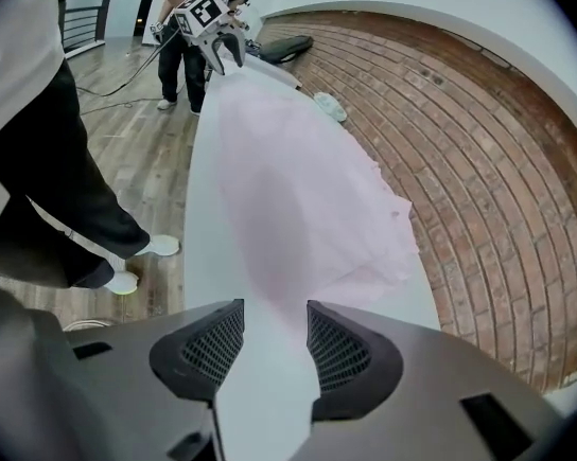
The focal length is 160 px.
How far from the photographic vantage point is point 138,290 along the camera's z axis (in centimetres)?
53.6

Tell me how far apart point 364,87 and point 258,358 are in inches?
39.21

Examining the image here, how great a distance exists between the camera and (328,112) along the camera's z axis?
2.099ft

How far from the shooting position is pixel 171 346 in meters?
0.049

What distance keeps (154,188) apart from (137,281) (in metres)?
0.566

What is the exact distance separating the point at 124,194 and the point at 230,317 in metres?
1.084

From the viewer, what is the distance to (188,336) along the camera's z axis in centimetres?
5.7

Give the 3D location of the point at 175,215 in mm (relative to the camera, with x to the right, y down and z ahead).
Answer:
(-647, -83, 788)

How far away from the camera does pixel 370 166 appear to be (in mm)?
537

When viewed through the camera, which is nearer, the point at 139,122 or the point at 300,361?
the point at 300,361

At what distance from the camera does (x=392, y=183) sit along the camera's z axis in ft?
1.735

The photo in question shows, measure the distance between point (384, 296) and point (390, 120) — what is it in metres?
0.658

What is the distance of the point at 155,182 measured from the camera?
78.1 cm

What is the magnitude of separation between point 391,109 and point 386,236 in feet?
1.872

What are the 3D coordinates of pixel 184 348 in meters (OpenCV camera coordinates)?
(-0.043, 0.051, 0.051)

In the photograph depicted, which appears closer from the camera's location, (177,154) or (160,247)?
(160,247)

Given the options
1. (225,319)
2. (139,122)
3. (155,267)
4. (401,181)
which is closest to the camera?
(225,319)

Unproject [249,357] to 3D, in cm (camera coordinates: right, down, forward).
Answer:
(-2.8, 9.8, 10.2)

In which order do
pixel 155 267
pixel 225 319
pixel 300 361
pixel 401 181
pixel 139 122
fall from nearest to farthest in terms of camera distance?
1. pixel 225 319
2. pixel 300 361
3. pixel 401 181
4. pixel 155 267
5. pixel 139 122

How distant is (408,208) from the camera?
455 millimetres

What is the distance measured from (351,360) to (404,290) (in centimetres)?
31.0

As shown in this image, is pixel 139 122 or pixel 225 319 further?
pixel 139 122

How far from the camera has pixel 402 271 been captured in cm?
30.5
